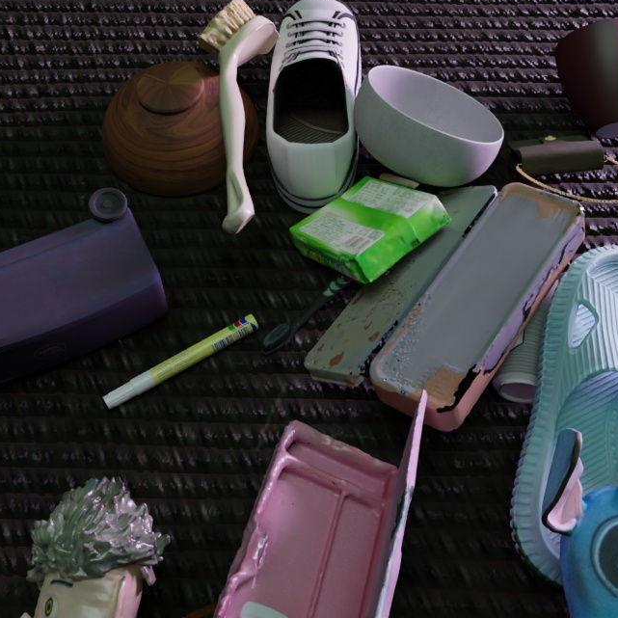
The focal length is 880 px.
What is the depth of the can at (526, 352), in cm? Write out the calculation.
Opposite edges: (558, 279), (531, 403)
Actual size across the view ≈ 10.0 cm
Size in the image = √((558 - 531)² + (403 - 279)²) = 127 px
Distance from the camera = focal length × actual size / size in the image = 880 × 10.0 / 127 = 69.3 cm
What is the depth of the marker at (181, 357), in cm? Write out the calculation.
Opposite edges: (104, 404), (257, 320)
Actual size across the view ≈ 13.8 cm
Size in the image = √((257 - 104)² + (404 - 320)²) = 175 px
Distance from the camera = focal length × actual size / size in the image = 880 × 13.8 / 175 = 69.4 cm
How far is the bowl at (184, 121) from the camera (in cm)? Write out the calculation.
Opposite edges: (102, 130), (259, 131)
Actual size across the view ≈ 14.4 cm
Size in the image = √((259 - 102)² + (131 - 130)²) = 157 px
Distance from the camera = focal length × actual size / size in the image = 880 × 14.4 / 157 = 80.7 cm
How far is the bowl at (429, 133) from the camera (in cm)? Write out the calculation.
Opposite edges: (356, 97), (496, 157)
Actual size across the view ≈ 13.3 cm
Size in the image = √((496 - 356)² + (157 - 97)²) = 152 px
Distance from the camera = focal length × actual size / size in the image = 880 × 13.3 / 152 = 77.0 cm
